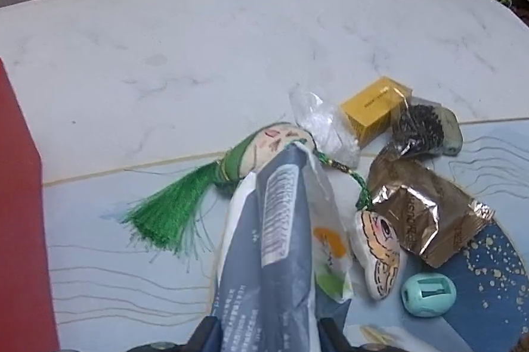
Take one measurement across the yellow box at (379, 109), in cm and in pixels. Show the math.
True size ≈ 3.7 cm
Edges: (365, 88), (390, 124)
Size in the image = sqrt((390 - 365)^2 + (124 - 88)^2) = 44 px
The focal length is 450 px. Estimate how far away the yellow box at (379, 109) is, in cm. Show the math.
Distance from the camera = focal length * true size / size in the image = 450 * 3.7 / 44 = 37.8 cm
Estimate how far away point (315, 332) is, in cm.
12.2
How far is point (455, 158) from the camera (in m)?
0.372
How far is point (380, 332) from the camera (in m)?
0.278
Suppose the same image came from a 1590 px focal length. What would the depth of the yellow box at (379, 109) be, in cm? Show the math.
Distance from the camera = focal length * true size / size in the image = 1590 * 3.7 / 44 = 133.7 cm
